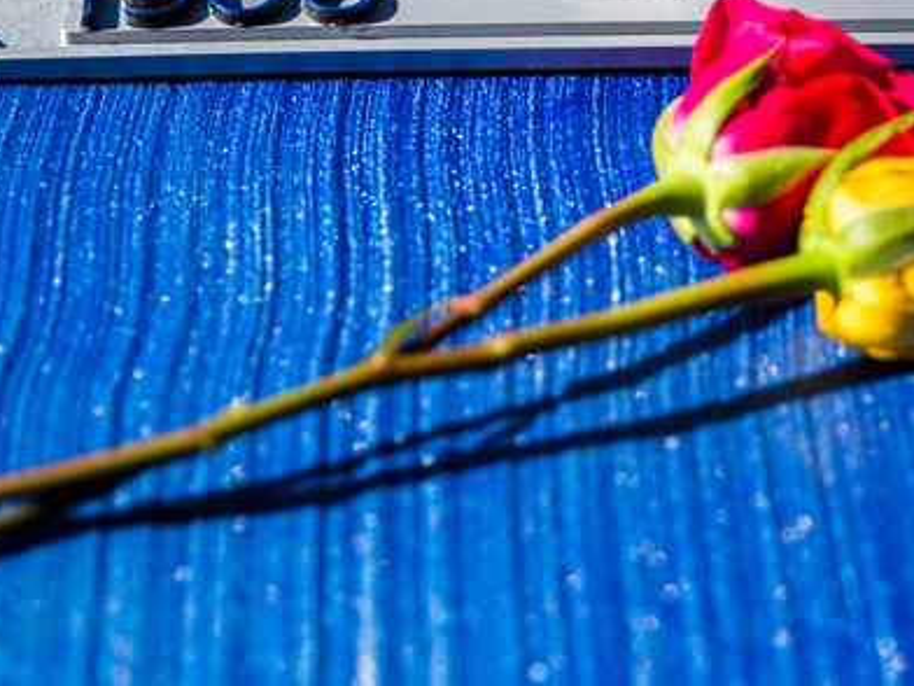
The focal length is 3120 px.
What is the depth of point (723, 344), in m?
0.436
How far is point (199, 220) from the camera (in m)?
0.456
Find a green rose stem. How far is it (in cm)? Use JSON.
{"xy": [297, 400], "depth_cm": 40.3}
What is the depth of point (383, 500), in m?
0.418
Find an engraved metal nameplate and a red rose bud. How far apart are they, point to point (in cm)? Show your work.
Engraved metal nameplate: at (612, 12), depth ~ 47.8 cm
Red rose bud: at (770, 122), depth ~ 41.2 cm
Gap in the image plane ~ 2.7 cm
Depth gap = 47.8 - 41.2 = 6.6 cm
Distance = sqrt(gap in the image plane**2 + depth gap**2) = sqrt(2.7**2 + 6.6**2) = 7.1 cm
